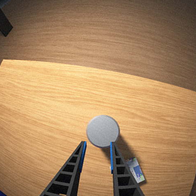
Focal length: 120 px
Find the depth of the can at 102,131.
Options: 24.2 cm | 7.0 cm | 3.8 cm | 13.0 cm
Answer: 24.2 cm
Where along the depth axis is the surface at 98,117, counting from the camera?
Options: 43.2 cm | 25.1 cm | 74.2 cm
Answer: 25.1 cm
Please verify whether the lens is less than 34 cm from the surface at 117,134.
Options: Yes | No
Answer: Yes
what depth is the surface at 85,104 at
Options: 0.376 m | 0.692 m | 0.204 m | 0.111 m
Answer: 0.376 m
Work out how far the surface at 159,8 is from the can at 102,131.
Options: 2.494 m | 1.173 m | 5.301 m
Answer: 2.494 m
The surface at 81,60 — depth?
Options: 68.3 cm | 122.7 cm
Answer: 122.7 cm
